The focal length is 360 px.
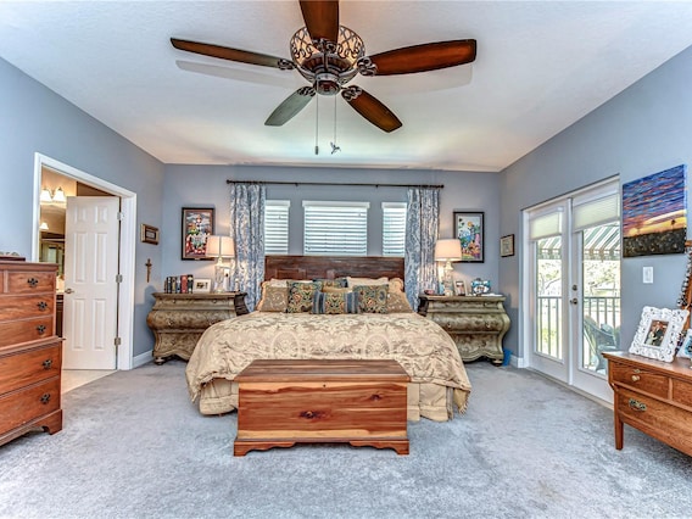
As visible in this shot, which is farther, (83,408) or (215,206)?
(215,206)

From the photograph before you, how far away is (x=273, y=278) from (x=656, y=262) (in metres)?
4.28

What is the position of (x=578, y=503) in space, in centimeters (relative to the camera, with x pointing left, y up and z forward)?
(-119, -125, 184)

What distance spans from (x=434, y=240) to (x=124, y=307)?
13.9 feet

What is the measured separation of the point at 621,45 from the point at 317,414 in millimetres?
3275

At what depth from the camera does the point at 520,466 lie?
7.25 ft

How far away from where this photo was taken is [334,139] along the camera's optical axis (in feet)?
14.1

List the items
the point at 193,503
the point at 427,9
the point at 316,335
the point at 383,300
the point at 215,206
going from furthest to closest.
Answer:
the point at 215,206, the point at 383,300, the point at 316,335, the point at 427,9, the point at 193,503

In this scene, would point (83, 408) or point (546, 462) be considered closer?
point (546, 462)

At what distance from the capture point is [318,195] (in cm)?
538

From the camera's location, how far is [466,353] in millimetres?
4794

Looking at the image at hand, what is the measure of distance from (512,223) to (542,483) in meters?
3.75

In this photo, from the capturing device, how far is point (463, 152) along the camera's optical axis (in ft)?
15.4

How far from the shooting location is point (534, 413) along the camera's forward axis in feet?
10.1

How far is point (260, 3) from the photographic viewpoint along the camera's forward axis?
2.15 meters

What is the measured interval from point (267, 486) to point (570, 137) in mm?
4223

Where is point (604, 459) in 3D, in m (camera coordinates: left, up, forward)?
(-1.66, -1.28, 2.29)

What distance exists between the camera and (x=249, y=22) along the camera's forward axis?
7.65 ft

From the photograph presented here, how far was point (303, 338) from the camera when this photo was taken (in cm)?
300

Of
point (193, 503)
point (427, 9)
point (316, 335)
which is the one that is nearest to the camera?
point (193, 503)

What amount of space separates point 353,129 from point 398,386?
280cm

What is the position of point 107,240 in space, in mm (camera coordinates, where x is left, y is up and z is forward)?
(2967, 236, 4546)

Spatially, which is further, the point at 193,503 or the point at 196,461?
the point at 196,461
